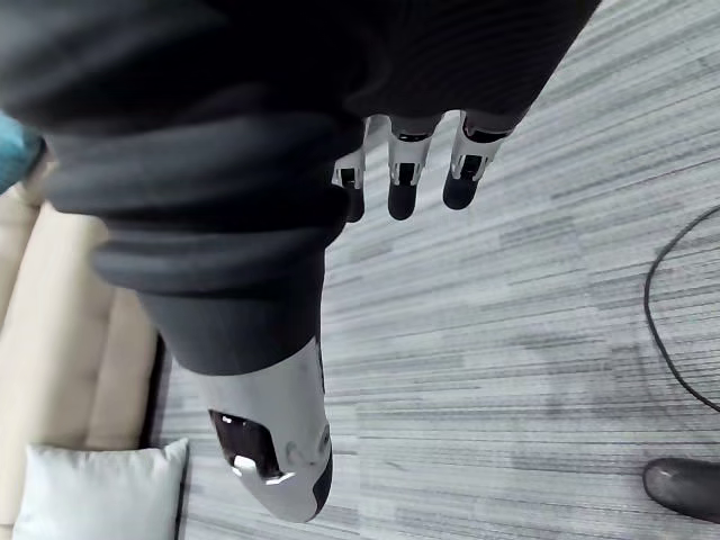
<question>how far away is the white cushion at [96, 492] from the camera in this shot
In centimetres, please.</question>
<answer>89.1 centimetres</answer>
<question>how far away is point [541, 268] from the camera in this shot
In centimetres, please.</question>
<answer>58.1 centimetres</answer>
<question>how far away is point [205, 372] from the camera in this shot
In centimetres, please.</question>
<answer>6.5 centimetres</answer>
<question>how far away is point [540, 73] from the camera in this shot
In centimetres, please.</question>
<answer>7.9 centimetres</answer>
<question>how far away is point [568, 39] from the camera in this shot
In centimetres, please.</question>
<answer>7.1 centimetres</answer>
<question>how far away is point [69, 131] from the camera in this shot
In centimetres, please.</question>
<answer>4.4 centimetres</answer>
